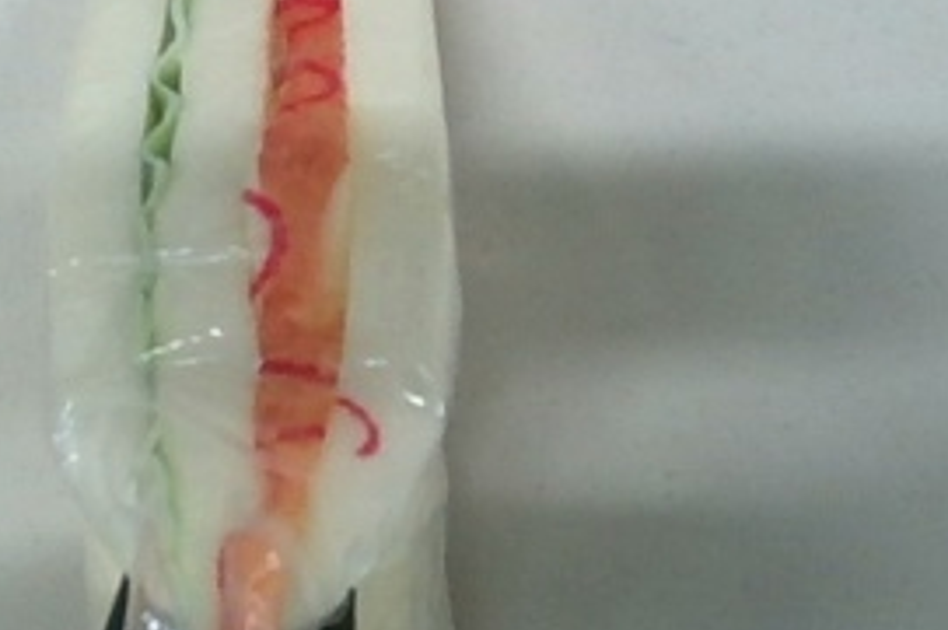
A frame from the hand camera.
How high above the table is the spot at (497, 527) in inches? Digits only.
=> 0.0
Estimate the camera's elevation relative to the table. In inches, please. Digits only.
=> 8.4
